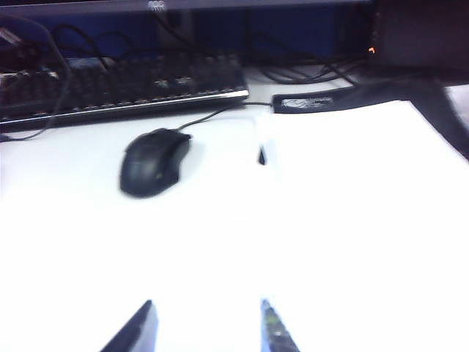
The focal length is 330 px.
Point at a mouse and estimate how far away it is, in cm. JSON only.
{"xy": [155, 154], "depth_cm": 36.0}
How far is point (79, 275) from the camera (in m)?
0.27
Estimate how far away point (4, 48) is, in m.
0.57
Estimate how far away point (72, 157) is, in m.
0.42
